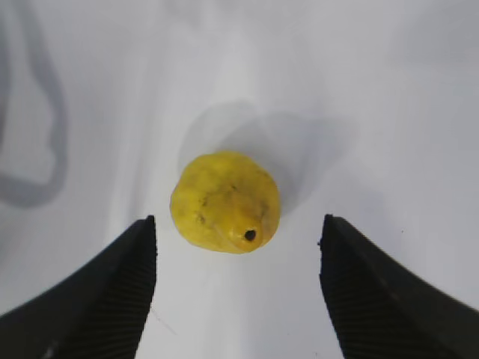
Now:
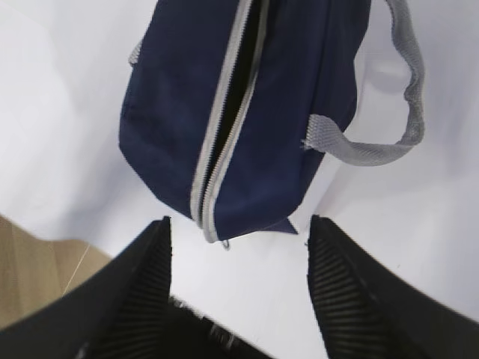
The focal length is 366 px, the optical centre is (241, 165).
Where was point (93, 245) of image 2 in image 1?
out of view
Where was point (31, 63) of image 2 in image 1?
out of view
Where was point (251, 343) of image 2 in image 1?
out of view
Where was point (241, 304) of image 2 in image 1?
out of view
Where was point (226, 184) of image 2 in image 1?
out of view
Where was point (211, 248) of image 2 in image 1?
out of view
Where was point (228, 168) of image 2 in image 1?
out of view
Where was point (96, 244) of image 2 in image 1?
out of view
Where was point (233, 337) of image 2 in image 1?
out of view
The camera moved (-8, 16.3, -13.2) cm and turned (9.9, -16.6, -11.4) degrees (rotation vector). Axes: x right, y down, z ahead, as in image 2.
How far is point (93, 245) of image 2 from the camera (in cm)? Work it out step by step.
In image 1: out of view, so can't triangulate
Depth by eye ≈ 42.4 cm
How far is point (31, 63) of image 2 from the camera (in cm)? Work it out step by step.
In image 1: out of view, so can't triangulate
Depth by eye ≈ 50.0 cm
